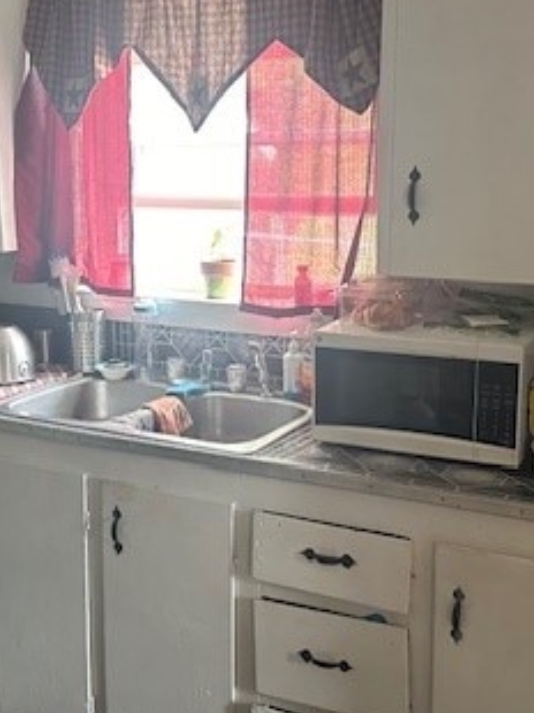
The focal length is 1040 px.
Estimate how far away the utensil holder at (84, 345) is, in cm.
304.7
